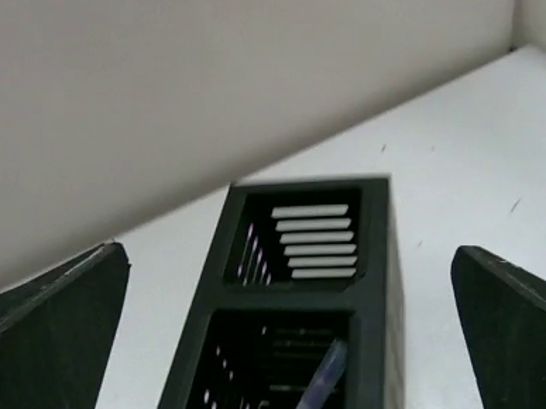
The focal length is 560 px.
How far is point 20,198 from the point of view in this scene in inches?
20.72

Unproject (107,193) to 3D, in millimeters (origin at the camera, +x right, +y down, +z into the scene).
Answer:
(-166, -11, 563)

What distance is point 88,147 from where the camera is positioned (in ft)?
1.719

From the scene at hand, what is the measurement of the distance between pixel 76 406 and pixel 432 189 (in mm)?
437

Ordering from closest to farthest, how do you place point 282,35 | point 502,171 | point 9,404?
1. point 9,404
2. point 502,171
3. point 282,35

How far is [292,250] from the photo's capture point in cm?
39.3

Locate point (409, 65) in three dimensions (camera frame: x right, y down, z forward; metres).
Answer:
(0.158, -0.160, 0.630)

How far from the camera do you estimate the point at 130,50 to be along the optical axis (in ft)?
1.595

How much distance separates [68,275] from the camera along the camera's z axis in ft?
0.391

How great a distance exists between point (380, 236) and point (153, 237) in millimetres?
299

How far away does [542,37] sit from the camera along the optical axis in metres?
0.630

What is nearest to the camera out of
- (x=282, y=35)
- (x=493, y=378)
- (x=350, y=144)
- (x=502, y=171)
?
(x=493, y=378)

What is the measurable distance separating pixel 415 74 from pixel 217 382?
46.4 cm

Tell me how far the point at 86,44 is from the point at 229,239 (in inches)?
9.50

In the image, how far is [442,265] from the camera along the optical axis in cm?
44.6

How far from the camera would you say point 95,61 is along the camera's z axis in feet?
1.574

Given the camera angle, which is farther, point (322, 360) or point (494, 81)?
point (494, 81)

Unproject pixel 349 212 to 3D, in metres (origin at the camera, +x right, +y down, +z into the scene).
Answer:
(0.049, 0.005, 0.359)

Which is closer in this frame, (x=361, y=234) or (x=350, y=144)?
(x=361, y=234)

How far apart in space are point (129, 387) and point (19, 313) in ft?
1.195

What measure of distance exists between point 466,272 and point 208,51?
42.6 cm

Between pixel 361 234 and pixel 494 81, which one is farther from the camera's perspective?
pixel 494 81

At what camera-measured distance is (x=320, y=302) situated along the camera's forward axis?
0.944 ft
